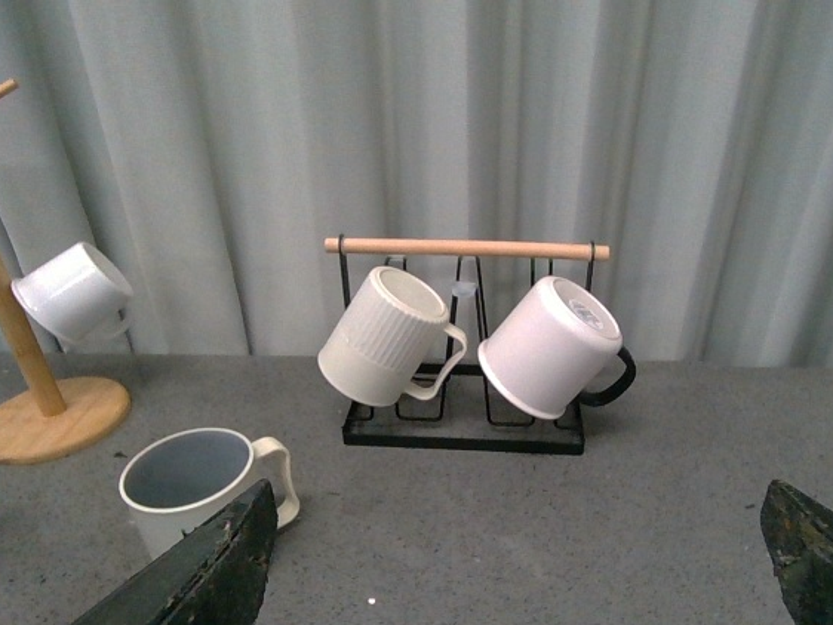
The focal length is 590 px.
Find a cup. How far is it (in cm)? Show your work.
Position in the image: (377, 347)
Endpoints: (357, 401), (432, 289)
Apparent span = sqrt((432 - 357)^2 + (401 - 289)^2) = 135 px
Real span ≈ 11.6 cm
Depth = focal length * real span / apparent span = 590 * 11.6 / 135 = 50.7 cm
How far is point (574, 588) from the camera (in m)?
0.42
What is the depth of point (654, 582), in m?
0.42
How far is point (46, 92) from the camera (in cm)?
56.5
